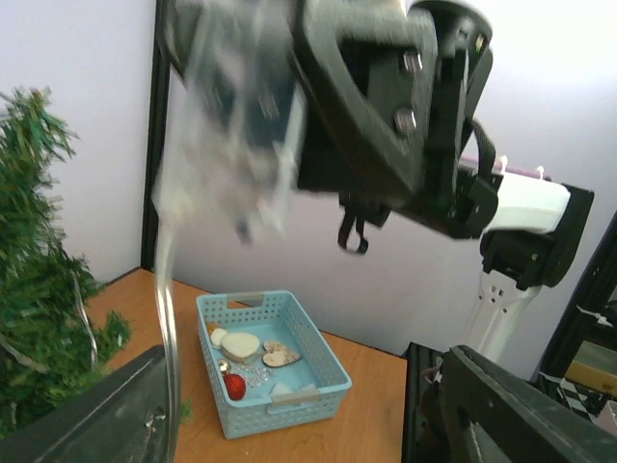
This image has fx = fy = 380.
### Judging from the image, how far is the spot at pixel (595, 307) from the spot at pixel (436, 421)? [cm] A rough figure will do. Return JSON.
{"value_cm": 46}

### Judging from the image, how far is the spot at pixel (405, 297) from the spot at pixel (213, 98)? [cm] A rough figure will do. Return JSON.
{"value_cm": 83}

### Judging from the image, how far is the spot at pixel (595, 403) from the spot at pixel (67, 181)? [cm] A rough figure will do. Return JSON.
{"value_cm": 116}

